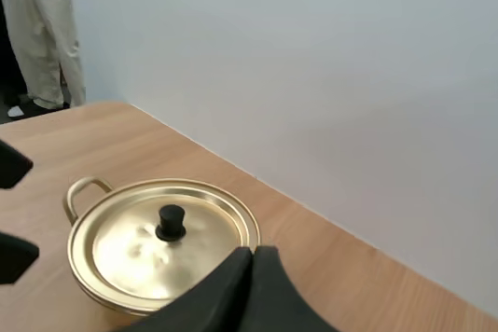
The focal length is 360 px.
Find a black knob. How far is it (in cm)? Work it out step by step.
Pixel: (171, 230)
Endpoints: (170, 205), (170, 241)
Span in the image = 241 − 205 = 36 px
Actual span ≈ 3.2 cm
Depth = focal length × actual span ÷ span in the image = 360 × 3.2 ÷ 36 = 32.0 cm
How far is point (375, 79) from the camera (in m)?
0.404
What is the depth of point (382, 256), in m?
0.475
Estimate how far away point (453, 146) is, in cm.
38.4
